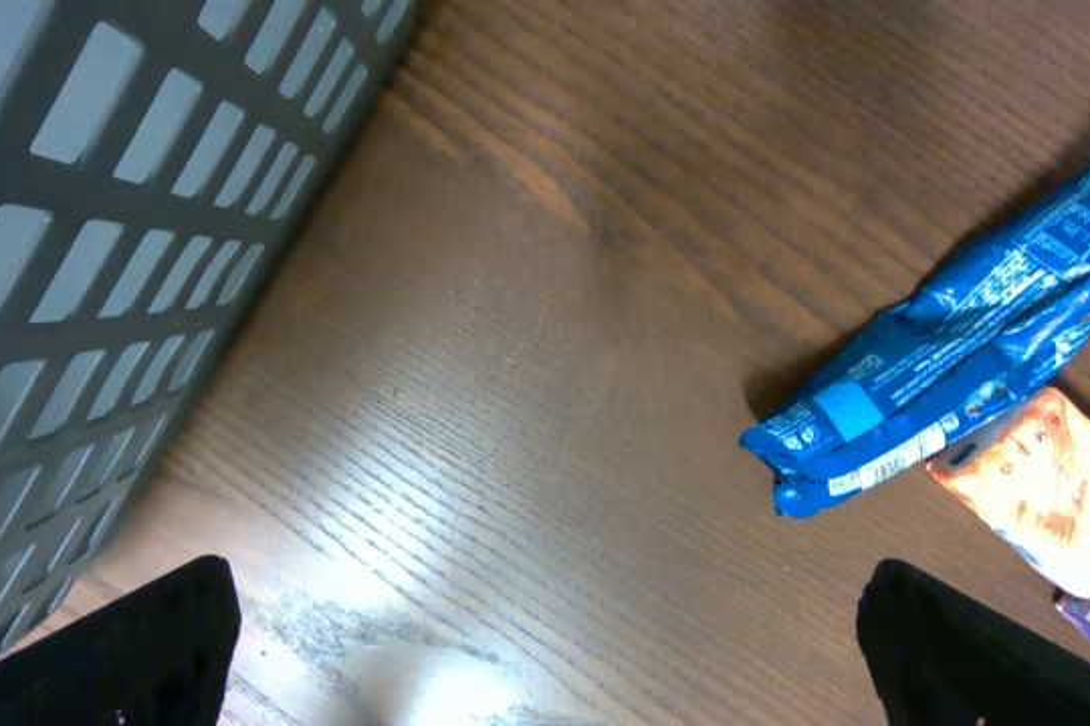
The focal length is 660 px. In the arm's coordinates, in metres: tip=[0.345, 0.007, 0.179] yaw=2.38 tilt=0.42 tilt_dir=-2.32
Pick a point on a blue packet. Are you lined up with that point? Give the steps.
Blue packet: pixel (971, 343)
Spot straight below the gripper: (542, 424)
Offset right in the picture ≈ 0.169 m
Offset up in the picture ≈ 0.038 m
Picture right, in the arm's axes = (cos(yaw), sin(yaw)) = (cos(2.38), sin(2.38)) = (-0.724, 0.690)
Picture up, in the arm's axes = (-sin(yaw), cos(yaw)) = (-0.690, -0.724)
Move = offset right × picture right + offset up × picture up = 0.169 × (-0.724, 0.690) + 0.038 × (-0.690, -0.724) = (-0.149, 0.089) m
New position = tip + move = (0.345, 0.007) + (-0.149, 0.089) = (0.196, 0.096) m
Length of the move = √((-0.149)² + 0.089²) = 0.174 m
Lined up (within 0.02 m)? 0.174 ≥ 0.02, so no
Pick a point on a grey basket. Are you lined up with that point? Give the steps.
Grey basket: pixel (124, 130)
Spot straight below the gripper: (542, 424)
Offset right in the picture ≈ -0.085 m
Offset up in the picture ≈ 0.079 m
Picture right, in the arm's axes = (cos(yaw), sin(yaw)) = (cos(2.38), sin(2.38)) = (-0.724, 0.690)
Picture up, in the arm's axes = (-sin(yaw), cos(yaw)) = (-0.690, -0.724)
Move = offset right × picture right + offset up × picture up = -0.085 × (-0.724, 0.690) + 0.079 × (-0.690, -0.724) = (0.007, -0.116) m
New position = tip + move = (0.345, 0.007) + (0.007, -0.116) = (0.352, -0.109) m
Length of the move = √(0.007² + (-0.116)²) = 0.116 m
Lined up (within 0.02 m)? 0.116 ≥ 0.02, so no
